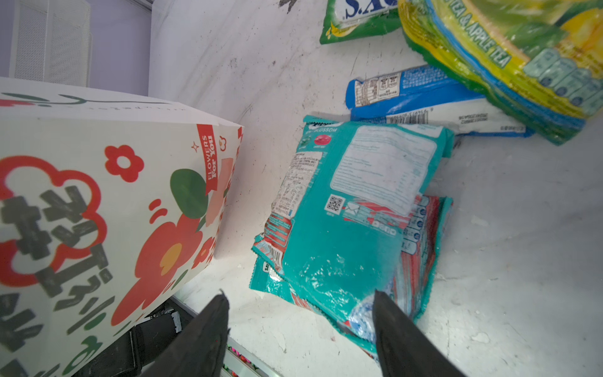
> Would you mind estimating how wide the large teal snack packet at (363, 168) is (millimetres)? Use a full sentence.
In reality, the large teal snack packet at (363, 168) is 104 mm wide.
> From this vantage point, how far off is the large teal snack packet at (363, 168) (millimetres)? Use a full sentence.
The scene depth at the large teal snack packet at (363, 168) is 153 mm.
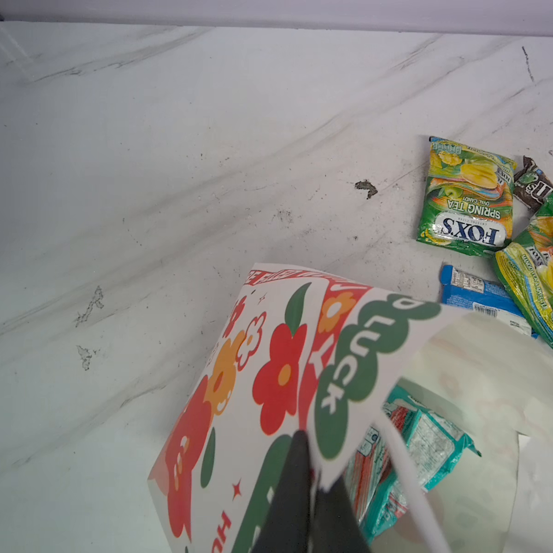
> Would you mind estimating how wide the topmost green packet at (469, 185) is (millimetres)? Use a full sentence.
In reality, the topmost green packet at (469, 185) is 117 mm wide.
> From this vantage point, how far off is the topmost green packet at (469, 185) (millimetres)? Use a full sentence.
The scene depth at the topmost green packet at (469, 185) is 412 mm.
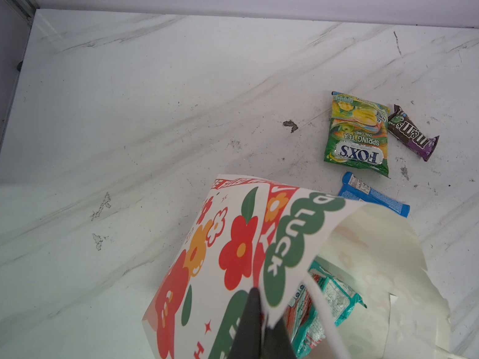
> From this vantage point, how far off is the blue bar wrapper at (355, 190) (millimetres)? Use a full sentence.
The scene depth at the blue bar wrapper at (355, 190) is 397 mm.
